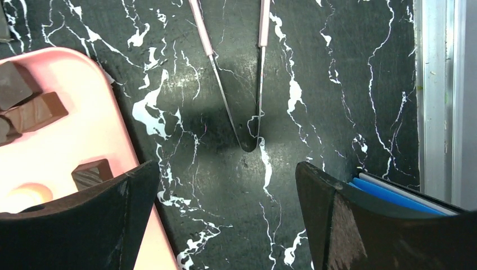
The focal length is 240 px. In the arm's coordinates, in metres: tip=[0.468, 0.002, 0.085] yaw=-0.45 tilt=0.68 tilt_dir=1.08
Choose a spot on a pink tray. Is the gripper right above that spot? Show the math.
Pink tray: pixel (86, 137)
Spot straight below the gripper: (226, 142)
Offset right in the picture ≈ -0.119 m
Offset up in the picture ≈ 0.007 m
Picture right, in the arm's axes = (cos(yaw), sin(yaw)) = (cos(-0.45), sin(-0.45)) = (0.900, -0.435)
Picture up, in the arm's axes = (-sin(yaw), cos(yaw)) = (0.435, 0.900)
Move = offset right · picture right + offset up · picture up = -0.119 · (0.900, -0.435) + 0.007 · (0.435, 0.900) = (-0.104, 0.058) m
Target = tip + move = (0.468, 0.002) + (-0.104, 0.058) = (0.364, 0.060) m
Distance to move = √((-0.104)² + 0.058²) = 0.119 m
Lined up (within 0.02 m)? 0.119 ≥ 0.02, so no
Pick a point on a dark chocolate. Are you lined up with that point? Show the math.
Dark chocolate: pixel (18, 85)
Spot straight below the gripper: (226, 142)
Offset right in the picture ≈ -0.153 m
Offset up in the picture ≈ 0.049 m
Picture right, in the arm's axes = (cos(yaw), sin(yaw)) = (cos(-0.45), sin(-0.45)) = (0.900, -0.435)
Picture up, in the arm's axes = (-sin(yaw), cos(yaw)) = (0.435, 0.900)
Move = offset right · picture right + offset up · picture up = -0.153 · (0.900, -0.435) + 0.049 · (0.435, 0.900) = (-0.116, 0.111) m
Target = tip + move = (0.468, 0.002) + (-0.116, 0.111) = (0.352, 0.113) m
Distance to move = √((-0.116)² + 0.111²) = 0.161 m
Lined up (within 0.02 m)? 0.161 ≥ 0.02, so no
